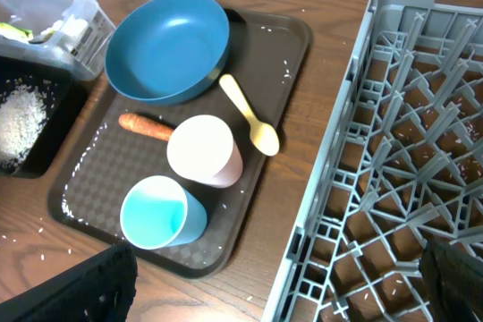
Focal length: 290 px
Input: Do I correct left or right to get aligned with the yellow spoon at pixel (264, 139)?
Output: left
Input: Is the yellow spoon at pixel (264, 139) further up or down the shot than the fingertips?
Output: up
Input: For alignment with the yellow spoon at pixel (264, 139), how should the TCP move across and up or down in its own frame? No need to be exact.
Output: 0.01 metres left / 0.06 metres down
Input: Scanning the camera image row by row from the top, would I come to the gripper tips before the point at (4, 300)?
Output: yes
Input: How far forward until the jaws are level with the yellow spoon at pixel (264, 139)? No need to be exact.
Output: 0.29 metres
